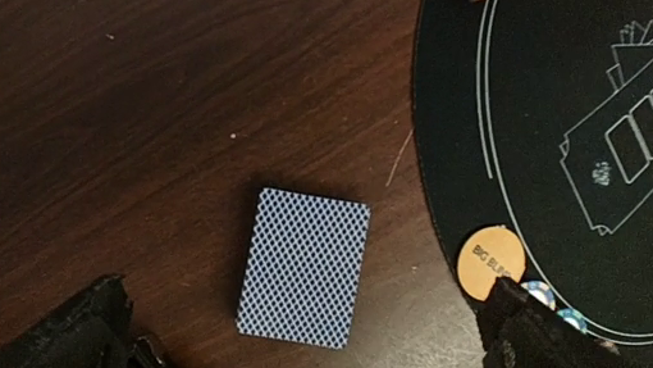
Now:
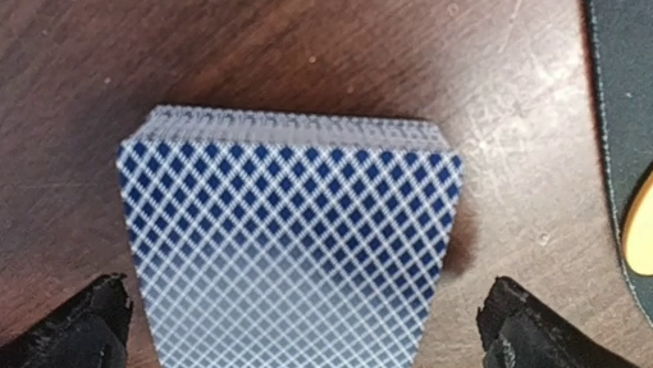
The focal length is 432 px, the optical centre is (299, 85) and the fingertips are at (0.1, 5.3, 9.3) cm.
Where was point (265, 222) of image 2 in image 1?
[299, 228]
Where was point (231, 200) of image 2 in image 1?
[289, 218]
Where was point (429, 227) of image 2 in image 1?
[358, 231]
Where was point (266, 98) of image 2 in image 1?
[304, 192]
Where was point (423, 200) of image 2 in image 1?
[356, 220]
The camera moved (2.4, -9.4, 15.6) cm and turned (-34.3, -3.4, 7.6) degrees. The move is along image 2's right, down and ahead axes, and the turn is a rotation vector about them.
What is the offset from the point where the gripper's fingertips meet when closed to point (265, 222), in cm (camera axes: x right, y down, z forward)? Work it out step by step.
Same point in image 1: (299, 228)
Lens distortion: small
With the camera's turn undone = (299, 228) rotated by (34.3, 3.4, -7.6) degrees = (326, -41)
Shift in y = -41 - 222 = -263 px
Pixels from centre = -41 - 85 = -126 px
Depth = (focal length × move down - pixels from centre × move ahead) / shift = (432 × (-9.4) - (-126) × 15.6) / (-263) = (-4060.8 - (-1965.6)) / (-263) = -2095.2 / (-263) = 8.0 cm
Right of the camera = (x - centre x) × depth / focal length = (265 - 299) × 8.0 / 432 = -0.6 cm
Down from the camera = (y - centre y) × depth / focal length = (222 - 85) × 8.0 / 432 = 2.5 cm
Offset = (right, down, depth) - fingertips = (-0.6, 2.5, 8.0) - (0.1, 5.3, 9.3) = (-0.7, -2.8, -1.3) cm
Between the fingers? no
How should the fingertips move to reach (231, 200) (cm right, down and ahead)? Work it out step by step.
Same point in image 1: (289, 218)
Lens distortion: small
With the camera's turn undone = (289, 218) rotated by (34.3, 3.4, -7.6) degrees = (315, -50)
Shift in y = -50 - 200 = -250 px
Pixels from centre = -50 - 85 = -135 px
Depth = (focal length × move down - pixels from centre × move ahead) / shift = (432 × (-9.4) - (-135) × 15.6) / (-250) = (-4060.8 - (-2106)) / (-250) = -1954.8 / (-250) = 7.8 cm
Right of the camera = (x - centre x) × depth / focal length = (231 - 299) × 7.8 / 432 = -1.2 cm
Down from the camera = (y - centre y) × depth / focal length = (200 - 85) × 7.8 / 432 = 2.1 cm
Offset = (right, down, depth) - fingertips = (-1.2, 2.1, 7.8) - (0.1, 5.3, 9.3) = (-1.3, -3.2, -1.5) cm
Between the fingers? no
